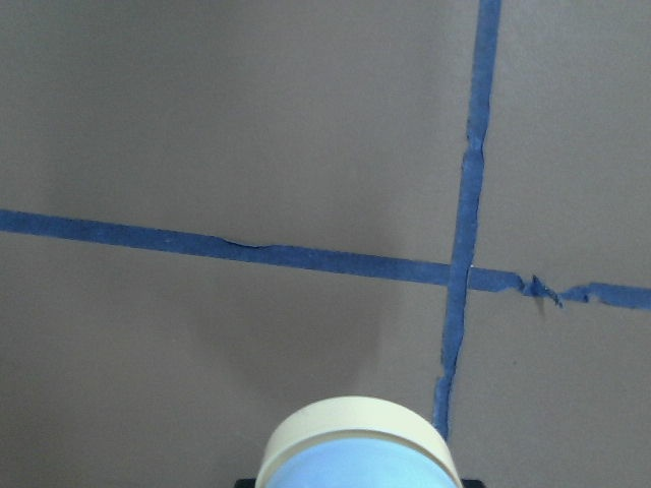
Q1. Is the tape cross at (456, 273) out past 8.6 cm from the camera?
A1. yes

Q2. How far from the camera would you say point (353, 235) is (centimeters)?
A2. 21.5

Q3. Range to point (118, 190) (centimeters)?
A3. 21.7

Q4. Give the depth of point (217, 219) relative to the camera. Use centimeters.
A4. 21.7

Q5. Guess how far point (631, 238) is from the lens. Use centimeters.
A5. 21.2

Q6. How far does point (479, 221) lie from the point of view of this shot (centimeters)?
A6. 21.4

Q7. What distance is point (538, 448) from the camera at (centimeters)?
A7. 21.5

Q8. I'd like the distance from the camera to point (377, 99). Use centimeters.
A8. 21.4

